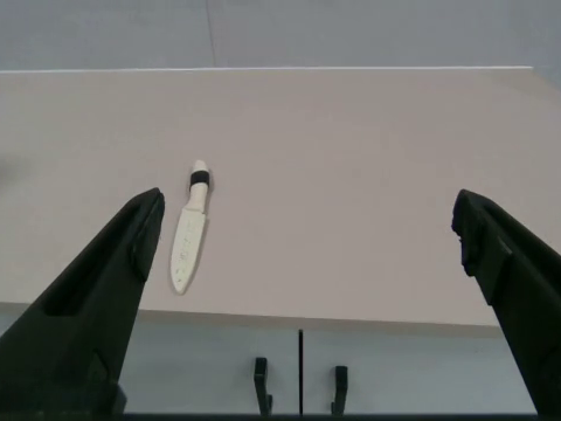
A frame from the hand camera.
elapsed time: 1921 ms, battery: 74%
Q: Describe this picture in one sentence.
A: A pale toy-like knife with a black band on its handle lies on a light countertop above cabinet doors, with dark gripper fingers at the left and right edges.
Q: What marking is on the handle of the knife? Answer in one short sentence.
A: The handle has a black band around it.
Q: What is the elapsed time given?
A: 1921 ms
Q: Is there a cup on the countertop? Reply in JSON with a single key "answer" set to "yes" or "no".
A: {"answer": "no"}
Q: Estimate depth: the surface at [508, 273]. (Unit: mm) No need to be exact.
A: 94 mm
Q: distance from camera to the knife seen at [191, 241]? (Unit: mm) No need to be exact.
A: 361 mm
